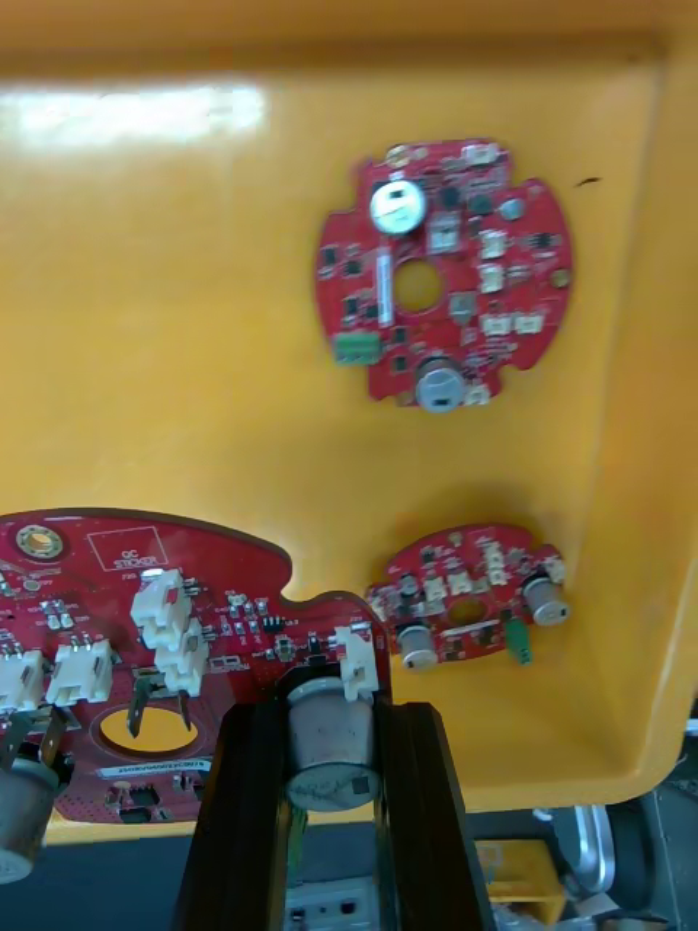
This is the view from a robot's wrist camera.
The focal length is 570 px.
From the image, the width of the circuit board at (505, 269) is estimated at 9.0 cm.
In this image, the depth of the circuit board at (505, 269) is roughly 19.8 cm.
